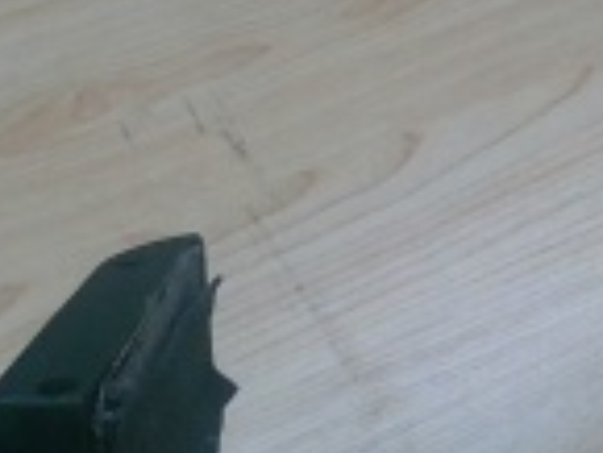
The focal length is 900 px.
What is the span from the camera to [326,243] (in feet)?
0.787

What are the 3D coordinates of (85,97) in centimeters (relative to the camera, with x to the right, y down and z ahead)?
(-6.4, -3.8, 28.3)

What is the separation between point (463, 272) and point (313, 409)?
55 millimetres

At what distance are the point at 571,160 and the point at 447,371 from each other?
0.268ft

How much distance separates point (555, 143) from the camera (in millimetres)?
259

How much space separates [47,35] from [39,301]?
0.108m

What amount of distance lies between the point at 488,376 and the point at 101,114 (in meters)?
0.141

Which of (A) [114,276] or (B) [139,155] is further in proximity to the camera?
(B) [139,155]

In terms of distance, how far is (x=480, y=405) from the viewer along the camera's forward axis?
0.204 metres

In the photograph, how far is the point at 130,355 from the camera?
0.085 meters

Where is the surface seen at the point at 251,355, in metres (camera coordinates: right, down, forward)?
(-0.012, 0.031, 0.218)

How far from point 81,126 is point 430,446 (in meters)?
0.143

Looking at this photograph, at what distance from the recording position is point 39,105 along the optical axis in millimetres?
281

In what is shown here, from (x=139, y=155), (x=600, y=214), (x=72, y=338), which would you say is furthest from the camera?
(x=139, y=155)

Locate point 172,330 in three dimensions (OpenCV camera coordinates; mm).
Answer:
(-13, 11, 92)

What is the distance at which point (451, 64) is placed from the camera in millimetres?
285

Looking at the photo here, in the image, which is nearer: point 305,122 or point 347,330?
point 347,330

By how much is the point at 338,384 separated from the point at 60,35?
6.27 inches

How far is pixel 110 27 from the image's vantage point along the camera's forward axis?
305mm

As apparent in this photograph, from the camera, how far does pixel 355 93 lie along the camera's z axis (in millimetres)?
278

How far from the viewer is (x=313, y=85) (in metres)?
0.282

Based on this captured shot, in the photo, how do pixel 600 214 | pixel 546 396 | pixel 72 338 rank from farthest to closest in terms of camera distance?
pixel 600 214 > pixel 546 396 > pixel 72 338
